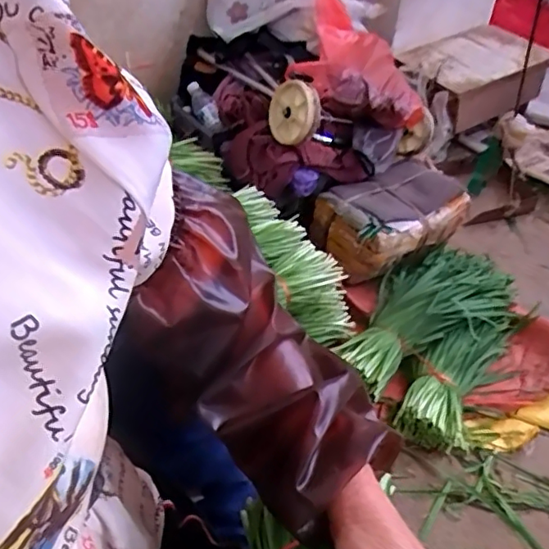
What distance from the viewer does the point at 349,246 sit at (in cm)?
131.8

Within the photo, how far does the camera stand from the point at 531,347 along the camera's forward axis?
1.253 m

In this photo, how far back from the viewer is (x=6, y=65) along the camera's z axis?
0.211m

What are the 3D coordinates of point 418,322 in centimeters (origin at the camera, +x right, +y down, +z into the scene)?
(29.1, 9.7, 116.0)

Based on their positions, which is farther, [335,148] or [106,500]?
[335,148]

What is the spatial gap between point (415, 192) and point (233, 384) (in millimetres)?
1122

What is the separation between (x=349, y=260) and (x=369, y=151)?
252 mm

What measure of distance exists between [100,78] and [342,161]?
112.6cm

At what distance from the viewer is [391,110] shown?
123.9 centimetres

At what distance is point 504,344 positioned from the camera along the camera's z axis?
4.116ft

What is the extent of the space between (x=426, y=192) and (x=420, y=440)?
60.3cm

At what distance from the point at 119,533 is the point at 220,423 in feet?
0.290

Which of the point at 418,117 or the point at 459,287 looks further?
the point at 418,117

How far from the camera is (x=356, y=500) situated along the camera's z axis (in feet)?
1.098

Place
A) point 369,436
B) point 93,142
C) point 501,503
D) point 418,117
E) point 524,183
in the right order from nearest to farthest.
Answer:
point 93,142 < point 369,436 < point 501,503 < point 418,117 < point 524,183

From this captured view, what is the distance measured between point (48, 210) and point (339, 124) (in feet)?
3.705

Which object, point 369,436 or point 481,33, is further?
point 481,33

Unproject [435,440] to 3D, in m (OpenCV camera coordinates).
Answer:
(0.297, 0.306, 1.060)

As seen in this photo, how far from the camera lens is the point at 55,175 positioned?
222 millimetres

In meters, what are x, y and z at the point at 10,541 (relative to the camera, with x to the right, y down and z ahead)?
(-0.099, 0.100, 0.216)

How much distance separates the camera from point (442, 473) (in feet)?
3.368

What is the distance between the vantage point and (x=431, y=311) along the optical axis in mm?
1176

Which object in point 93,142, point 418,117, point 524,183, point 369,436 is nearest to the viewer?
point 93,142
